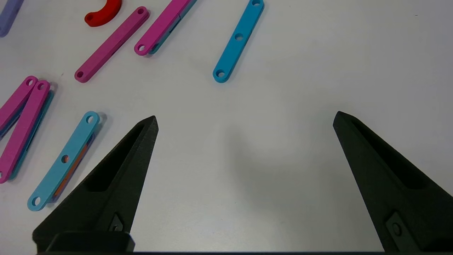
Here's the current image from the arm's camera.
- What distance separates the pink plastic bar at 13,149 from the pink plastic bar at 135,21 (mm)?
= 209
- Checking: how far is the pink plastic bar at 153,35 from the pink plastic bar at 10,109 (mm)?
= 199
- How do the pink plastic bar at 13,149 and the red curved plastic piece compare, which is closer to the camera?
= pink plastic bar
